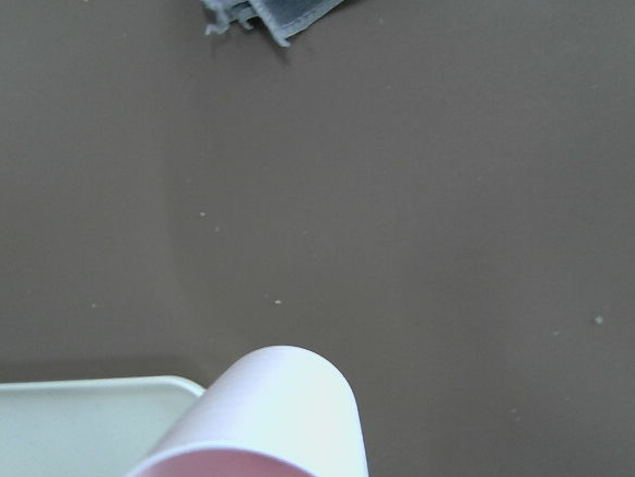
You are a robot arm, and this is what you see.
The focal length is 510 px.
Question: Which sits further from the lens, the spot at (89,317) or the spot at (392,420)?
Answer: That's the spot at (89,317).

